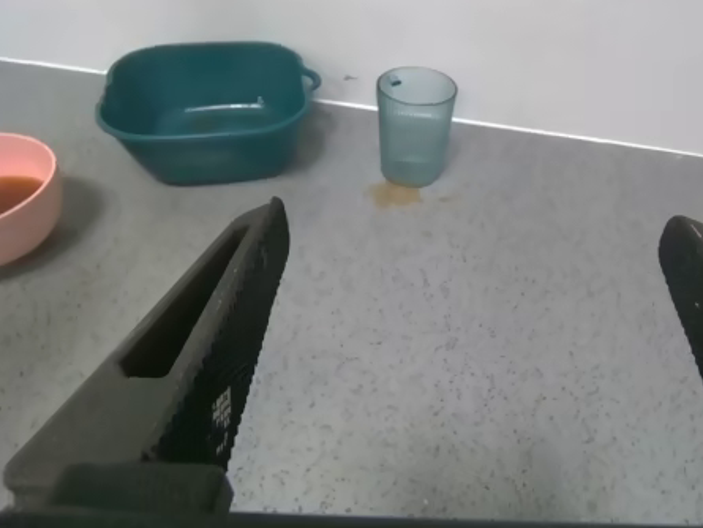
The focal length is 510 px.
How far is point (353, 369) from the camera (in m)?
0.406
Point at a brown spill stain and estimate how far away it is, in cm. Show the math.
Location: (389, 195)
Edges: (372, 196), (417, 190)
Size in the image = sqrt((417 - 372)**2 + (196 - 190)**2) = 45 px
Actual size ~ 5.2 cm
Distance from the camera = focal length * actual size / size in the image = 510 * 5.2 / 45 = 58.9 cm
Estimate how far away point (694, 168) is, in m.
0.665
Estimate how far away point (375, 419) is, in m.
0.378
